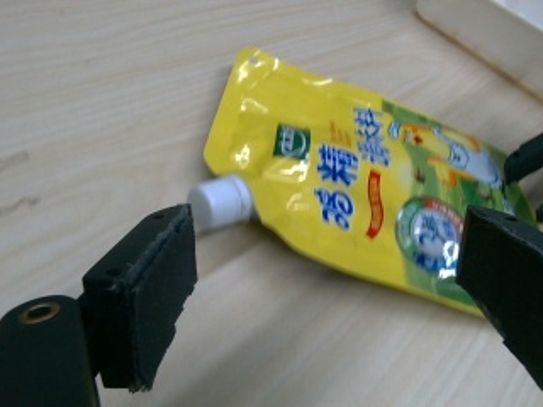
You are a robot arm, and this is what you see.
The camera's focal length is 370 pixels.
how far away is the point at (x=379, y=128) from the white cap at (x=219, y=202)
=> approximately 0.120 meters
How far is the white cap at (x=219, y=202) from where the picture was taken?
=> approximately 0.165 meters
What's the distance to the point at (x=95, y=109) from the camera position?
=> approximately 0.212 meters
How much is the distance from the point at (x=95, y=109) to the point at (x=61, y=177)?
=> approximately 0.049 meters
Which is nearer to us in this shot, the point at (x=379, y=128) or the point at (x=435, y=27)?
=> the point at (x=379, y=128)
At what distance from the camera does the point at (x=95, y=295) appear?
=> approximately 0.066 meters
